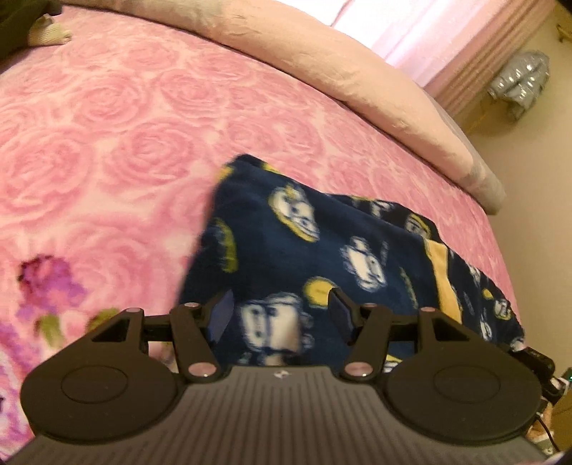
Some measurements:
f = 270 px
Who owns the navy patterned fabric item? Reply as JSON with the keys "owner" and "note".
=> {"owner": null, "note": "The photo does not show who owns it, so I can't tell."}
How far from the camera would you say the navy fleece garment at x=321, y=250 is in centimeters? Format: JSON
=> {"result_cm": 22.5}
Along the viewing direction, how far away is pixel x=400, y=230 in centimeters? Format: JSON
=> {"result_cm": 28.6}
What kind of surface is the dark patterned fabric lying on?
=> A pink floral bedspread
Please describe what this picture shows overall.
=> A navy piece of soft fabric with white and yellow shapes lies loosely spread on a pink cover patterned with roses. A beige padded edge runs along the far side, with light curtains and a plain wall beyond it. Black gripper parts fill the bottom of the view.
